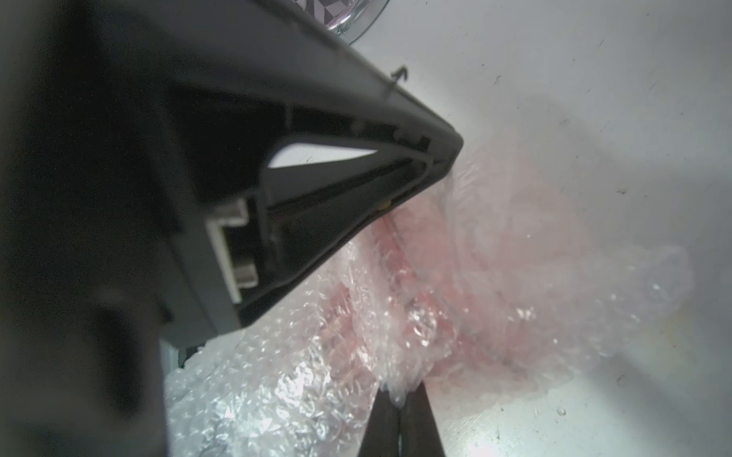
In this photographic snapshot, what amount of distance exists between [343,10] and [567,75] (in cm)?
23.0

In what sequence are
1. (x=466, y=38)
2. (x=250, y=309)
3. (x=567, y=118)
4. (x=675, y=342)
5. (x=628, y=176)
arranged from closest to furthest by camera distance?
(x=250, y=309), (x=675, y=342), (x=628, y=176), (x=567, y=118), (x=466, y=38)

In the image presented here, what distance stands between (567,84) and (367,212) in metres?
0.143

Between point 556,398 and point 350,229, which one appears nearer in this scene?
point 350,229

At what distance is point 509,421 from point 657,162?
5.16 inches

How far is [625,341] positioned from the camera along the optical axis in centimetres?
10.7

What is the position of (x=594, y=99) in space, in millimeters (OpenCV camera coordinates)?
(118, -62, 135)

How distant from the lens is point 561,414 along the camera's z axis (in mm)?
115

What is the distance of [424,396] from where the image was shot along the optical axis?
0.250 ft

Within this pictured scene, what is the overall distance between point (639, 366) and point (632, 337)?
10 millimetres

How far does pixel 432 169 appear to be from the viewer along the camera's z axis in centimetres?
9.1

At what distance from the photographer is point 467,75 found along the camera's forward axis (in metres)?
0.185

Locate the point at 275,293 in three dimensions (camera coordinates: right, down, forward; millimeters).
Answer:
(-26, 18, 78)

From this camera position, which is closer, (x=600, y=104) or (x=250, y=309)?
(x=250, y=309)

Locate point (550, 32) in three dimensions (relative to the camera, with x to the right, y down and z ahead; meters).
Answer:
(0.110, -0.109, 0.157)

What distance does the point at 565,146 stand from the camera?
138 mm

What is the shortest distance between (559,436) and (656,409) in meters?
0.038

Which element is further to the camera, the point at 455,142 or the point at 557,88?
the point at 557,88

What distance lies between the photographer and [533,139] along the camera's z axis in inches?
5.85

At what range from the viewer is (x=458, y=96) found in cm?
18.5

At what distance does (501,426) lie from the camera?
12.6cm

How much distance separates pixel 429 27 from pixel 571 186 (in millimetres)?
164

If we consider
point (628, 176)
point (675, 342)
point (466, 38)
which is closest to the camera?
point (675, 342)
